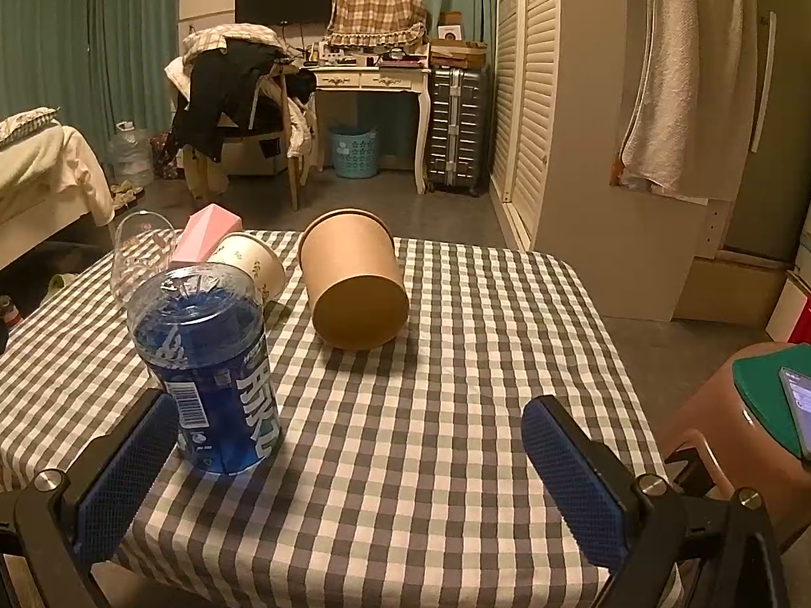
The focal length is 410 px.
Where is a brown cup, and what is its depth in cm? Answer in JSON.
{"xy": [352, 278], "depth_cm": 28.6}
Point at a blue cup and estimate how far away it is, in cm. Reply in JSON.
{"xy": [209, 362], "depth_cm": 18.0}
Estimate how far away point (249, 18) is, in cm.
235.4
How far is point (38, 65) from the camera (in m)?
2.167
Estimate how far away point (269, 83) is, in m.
1.698
